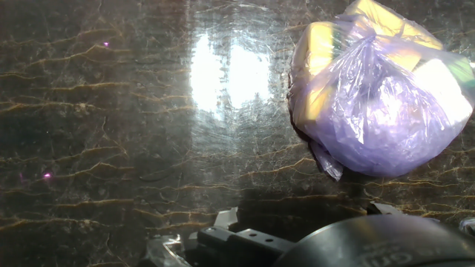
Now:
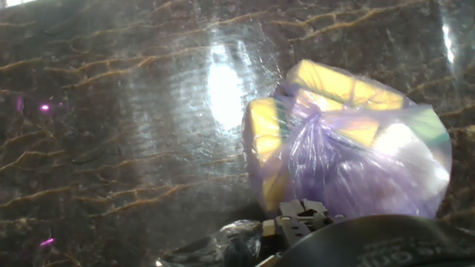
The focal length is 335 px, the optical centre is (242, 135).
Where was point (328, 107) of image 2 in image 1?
[382, 33]
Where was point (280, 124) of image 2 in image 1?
[336, 43]
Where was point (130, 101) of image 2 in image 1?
[196, 17]
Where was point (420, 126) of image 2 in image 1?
[455, 67]
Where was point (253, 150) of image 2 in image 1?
[306, 65]
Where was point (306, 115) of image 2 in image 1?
[362, 36]
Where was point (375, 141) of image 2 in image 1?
[416, 68]
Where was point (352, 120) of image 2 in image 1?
[400, 48]
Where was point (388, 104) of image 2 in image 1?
[431, 44]
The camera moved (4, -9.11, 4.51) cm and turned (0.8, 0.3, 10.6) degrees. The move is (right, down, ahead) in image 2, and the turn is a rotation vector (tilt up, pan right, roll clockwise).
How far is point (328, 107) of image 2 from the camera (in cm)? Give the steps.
Match in image 1: (382, 33)
Lens distortion: small
With the camera's turn undone = (382, 33) rotated by (-0.8, -0.3, -10.6) degrees = (359, 15)
Shift in y = 15 - 107 = -92 px
Pixels from centre = 15 - 135 = -120 px
Depth = (focal length * move down - pixels from centre * move ahead) / shift = (335 * (-9.11) - (-120) * 4.51) / (-92) = (-3051.85 - (-541.2)) / (-92) = -2510.65 / (-92) = 27.3 cm
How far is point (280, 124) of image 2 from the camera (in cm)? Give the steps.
Match in image 1: (336, 43)
Lens distortion: small
With the camera's turn undone = (336, 43) rotated by (-0.8, -0.3, -10.6) degrees = (316, 33)
Shift in y = 33 - 124 = -91 px
Pixels from centre = 33 - 135 = -102 px
Depth = (focal length * move down - pixels from centre * move ahead) / shift = (335 * (-9.11) - (-102) * 4.51) / (-91) = (-3051.85 - (-460.02)) / (-91) = -2591.83 / (-91) = 28.5 cm
